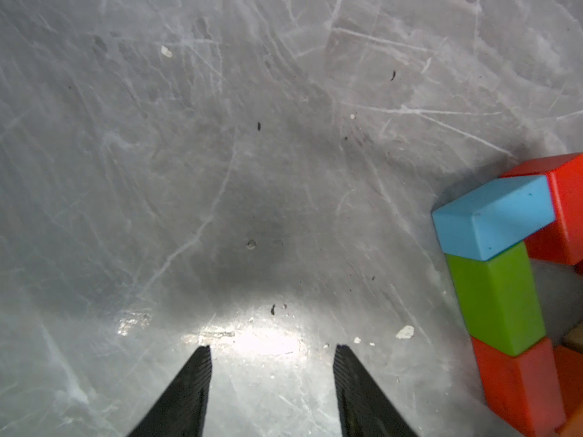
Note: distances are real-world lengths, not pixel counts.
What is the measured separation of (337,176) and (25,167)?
6.31 inches

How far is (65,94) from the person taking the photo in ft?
0.37

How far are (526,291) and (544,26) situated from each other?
0.17 metres

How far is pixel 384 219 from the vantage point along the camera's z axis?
0.523ft

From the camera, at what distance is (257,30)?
13.4 cm

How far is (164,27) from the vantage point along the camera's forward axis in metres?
0.12

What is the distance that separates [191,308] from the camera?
5.28 inches

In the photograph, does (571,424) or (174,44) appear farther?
(571,424)

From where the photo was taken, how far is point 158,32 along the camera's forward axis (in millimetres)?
122

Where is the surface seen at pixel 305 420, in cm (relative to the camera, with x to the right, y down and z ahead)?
(0.9, 11.9, 15.5)

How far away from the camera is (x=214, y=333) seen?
138 millimetres

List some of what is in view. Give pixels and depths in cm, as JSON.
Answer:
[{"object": "light blue brick", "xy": [495, 215], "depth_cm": 14.5}]

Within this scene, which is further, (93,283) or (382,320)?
(382,320)

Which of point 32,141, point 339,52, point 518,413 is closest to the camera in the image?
point 32,141

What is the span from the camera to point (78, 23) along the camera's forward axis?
113 mm

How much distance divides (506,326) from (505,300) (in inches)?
0.62

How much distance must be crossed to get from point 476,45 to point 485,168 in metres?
0.08

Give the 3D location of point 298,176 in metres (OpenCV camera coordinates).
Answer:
(0.004, -0.023, 0.144)
